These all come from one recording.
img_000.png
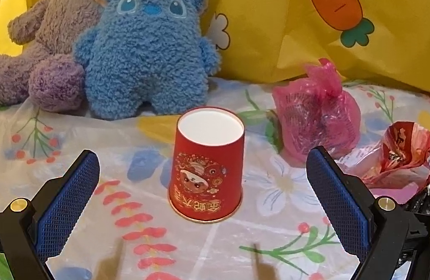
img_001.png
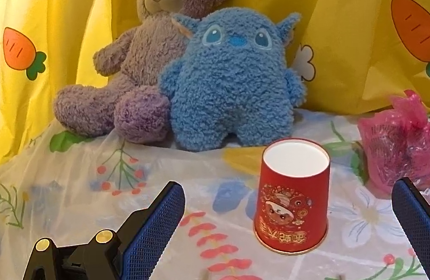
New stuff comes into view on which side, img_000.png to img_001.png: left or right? left
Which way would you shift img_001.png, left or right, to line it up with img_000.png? left
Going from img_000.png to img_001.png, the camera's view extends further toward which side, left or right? left
